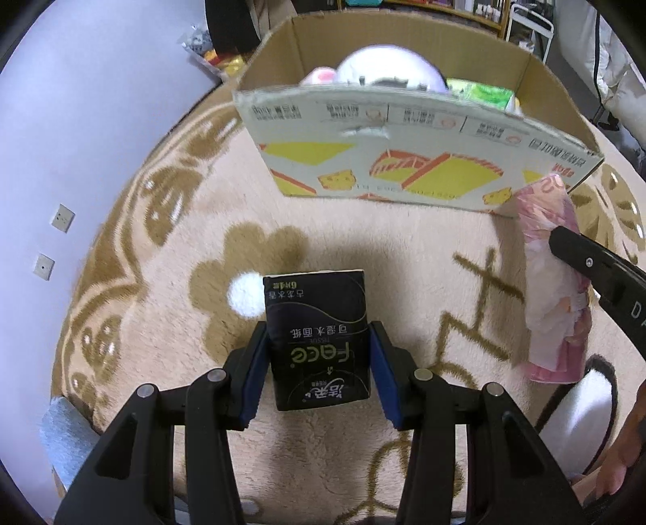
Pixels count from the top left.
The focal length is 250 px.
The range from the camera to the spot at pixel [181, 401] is 64mm.
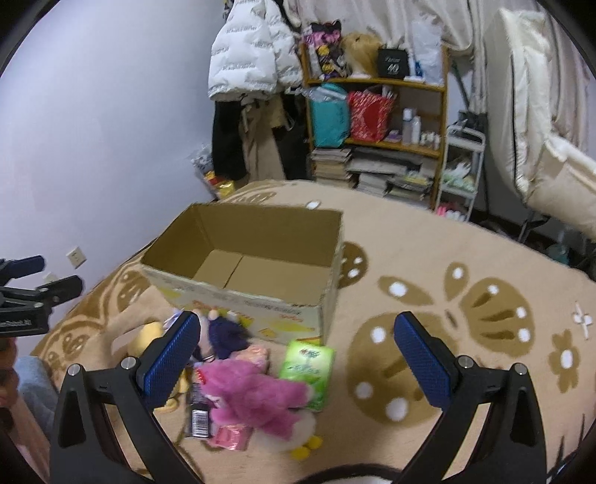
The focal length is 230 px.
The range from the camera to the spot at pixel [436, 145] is 878mm.
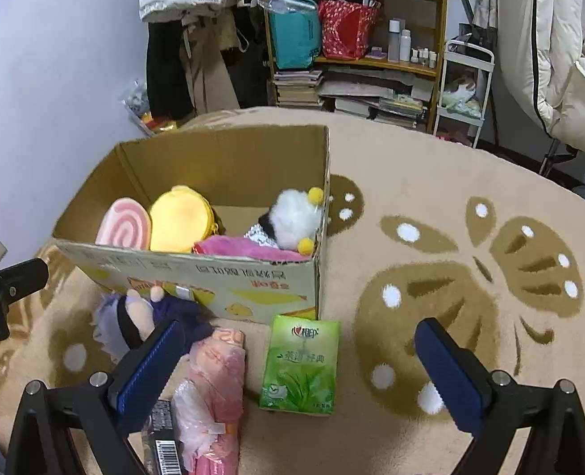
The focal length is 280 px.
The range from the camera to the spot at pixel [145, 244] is 247mm.
